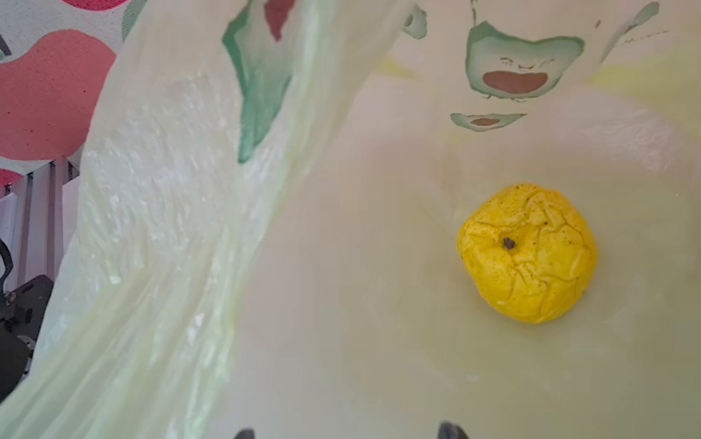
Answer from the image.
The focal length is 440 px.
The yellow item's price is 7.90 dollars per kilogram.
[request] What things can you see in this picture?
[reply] I can see a wrinkled yellow round object, a pale translucent plastic sheet or bag with green and brown printed shapes, part of a red, white and green patterned surface, and some dark gripper or equipment parts at the edges.
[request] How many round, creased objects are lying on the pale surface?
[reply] There is one.
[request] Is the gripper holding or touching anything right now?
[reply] No, the two dark tips at the bottom edge don't appear to be holding or touching anything.
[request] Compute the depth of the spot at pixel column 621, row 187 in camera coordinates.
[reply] The depth is 27.8 cm.
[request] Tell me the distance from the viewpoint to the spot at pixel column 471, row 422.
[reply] The depth is 23.7 cm.
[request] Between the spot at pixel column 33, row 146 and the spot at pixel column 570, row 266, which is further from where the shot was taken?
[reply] The spot at pixel column 33, row 146 is farther.
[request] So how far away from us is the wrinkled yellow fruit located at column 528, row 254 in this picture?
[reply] Roughly 23.4 cm from the viewpoint.
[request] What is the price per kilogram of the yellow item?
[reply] It is 7.90 dollars per kilogram.
